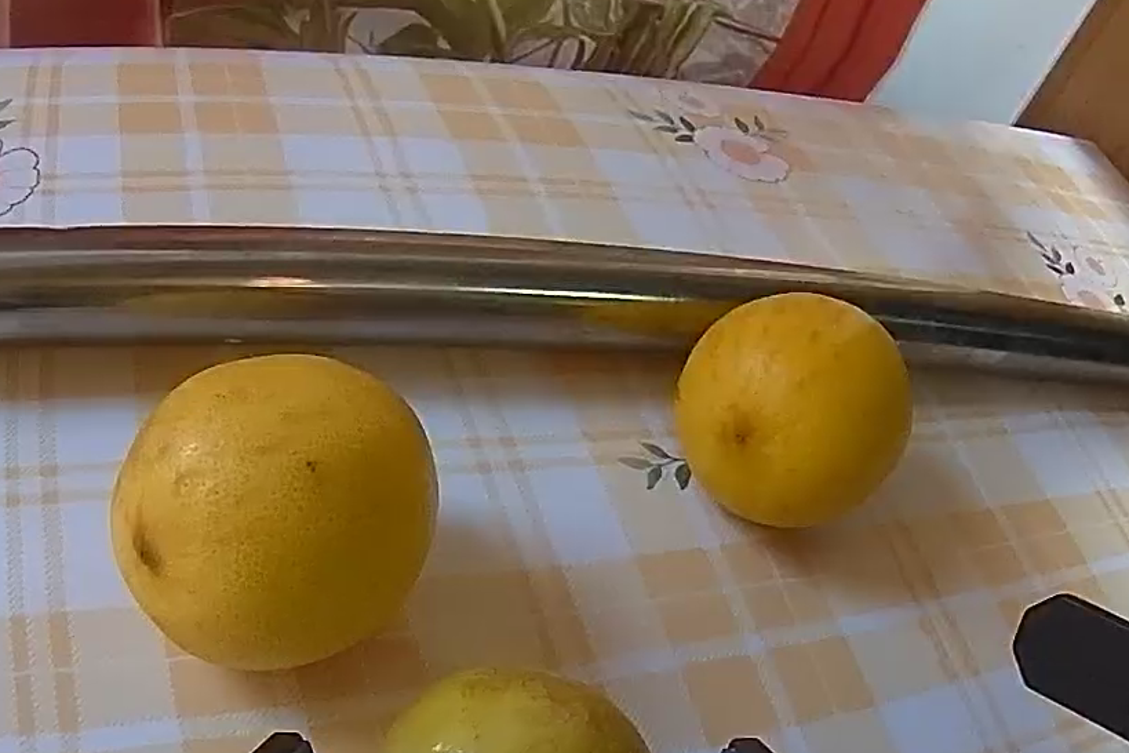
More than 3.1 inches wide: is that true of the yellow lemon @ x=275, y=497? Return a boolean.
=> false
